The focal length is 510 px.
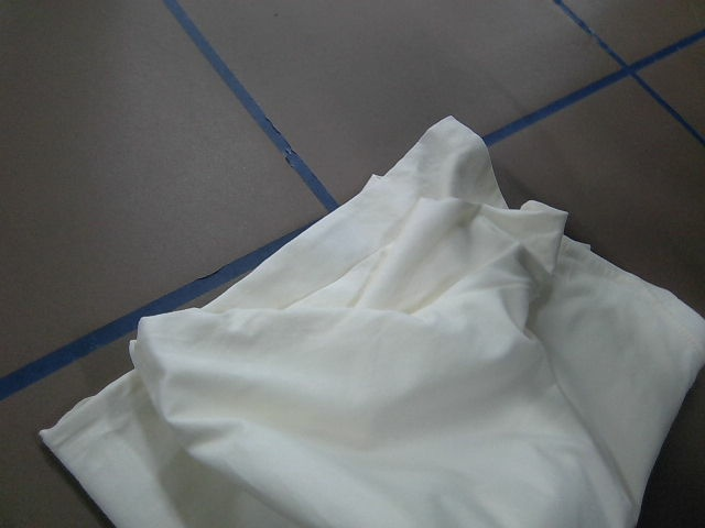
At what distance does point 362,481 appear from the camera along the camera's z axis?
0.800 ft

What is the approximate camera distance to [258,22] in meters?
0.414

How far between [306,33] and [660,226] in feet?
1.101

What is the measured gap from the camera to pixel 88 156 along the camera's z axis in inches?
12.61

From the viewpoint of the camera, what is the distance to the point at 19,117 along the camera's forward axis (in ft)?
1.051

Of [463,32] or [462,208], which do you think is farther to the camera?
[463,32]

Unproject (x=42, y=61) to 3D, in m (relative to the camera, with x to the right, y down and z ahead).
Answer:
(-0.210, -0.139, 0.344)

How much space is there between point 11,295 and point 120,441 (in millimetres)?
102

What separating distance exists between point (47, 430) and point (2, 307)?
7.3 centimetres

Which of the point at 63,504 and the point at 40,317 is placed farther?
the point at 40,317

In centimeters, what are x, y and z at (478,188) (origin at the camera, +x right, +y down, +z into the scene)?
(8.9, -5.5, 36.2)

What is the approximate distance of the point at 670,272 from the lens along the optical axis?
406mm

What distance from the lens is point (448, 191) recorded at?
34.2cm

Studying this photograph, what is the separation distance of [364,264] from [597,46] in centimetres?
39.5

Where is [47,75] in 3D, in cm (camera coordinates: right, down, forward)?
(-20.3, -12.8, 34.0)

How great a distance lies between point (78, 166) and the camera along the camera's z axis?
1.035 feet

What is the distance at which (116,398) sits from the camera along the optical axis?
0.250m

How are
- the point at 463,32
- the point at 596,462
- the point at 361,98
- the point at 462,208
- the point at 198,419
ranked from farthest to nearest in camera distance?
the point at 463,32 > the point at 361,98 > the point at 462,208 > the point at 596,462 > the point at 198,419

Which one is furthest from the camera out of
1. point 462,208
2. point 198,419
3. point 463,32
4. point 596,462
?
point 463,32

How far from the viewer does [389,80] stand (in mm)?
423

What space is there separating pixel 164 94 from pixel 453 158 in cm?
20.5

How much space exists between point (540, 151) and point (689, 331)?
0.180 metres

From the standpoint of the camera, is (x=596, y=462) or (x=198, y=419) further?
(x=596, y=462)
